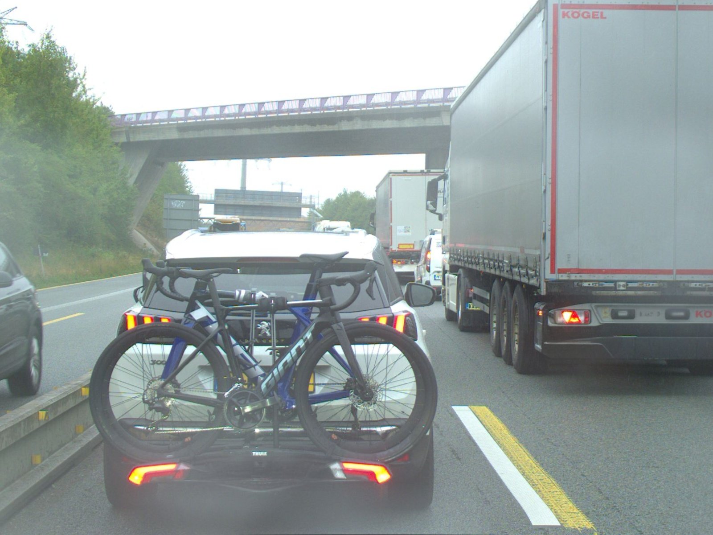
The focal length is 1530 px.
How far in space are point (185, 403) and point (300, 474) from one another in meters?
0.66

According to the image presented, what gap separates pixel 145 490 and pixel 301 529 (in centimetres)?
87

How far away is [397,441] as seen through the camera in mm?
7313

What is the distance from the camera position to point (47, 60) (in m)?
73.2

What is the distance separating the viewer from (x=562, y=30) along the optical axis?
1437 centimetres

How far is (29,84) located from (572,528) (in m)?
69.3

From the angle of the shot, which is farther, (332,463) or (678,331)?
(678,331)

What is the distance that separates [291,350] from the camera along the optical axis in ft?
23.6

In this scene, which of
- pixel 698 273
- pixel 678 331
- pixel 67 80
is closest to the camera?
pixel 698 273

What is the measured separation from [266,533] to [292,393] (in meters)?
0.66

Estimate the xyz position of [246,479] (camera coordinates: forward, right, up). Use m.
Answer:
(7.12, -0.51, -0.98)

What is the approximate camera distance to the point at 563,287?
1469cm

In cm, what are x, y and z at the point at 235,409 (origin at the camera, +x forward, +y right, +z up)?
(713, -56, -66)

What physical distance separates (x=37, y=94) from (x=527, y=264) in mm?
60226

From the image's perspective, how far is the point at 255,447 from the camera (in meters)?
7.19

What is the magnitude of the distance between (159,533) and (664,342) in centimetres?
1417

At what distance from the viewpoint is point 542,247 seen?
1476 centimetres

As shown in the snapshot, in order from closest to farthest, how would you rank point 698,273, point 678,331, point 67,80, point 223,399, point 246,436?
point 246,436 < point 223,399 < point 698,273 < point 678,331 < point 67,80

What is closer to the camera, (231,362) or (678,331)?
(231,362)

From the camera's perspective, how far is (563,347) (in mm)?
14833

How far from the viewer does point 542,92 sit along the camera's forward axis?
14.6m

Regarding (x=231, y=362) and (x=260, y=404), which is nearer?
(x=260, y=404)

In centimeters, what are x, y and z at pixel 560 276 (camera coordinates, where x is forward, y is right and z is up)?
(1433, 192, -8)
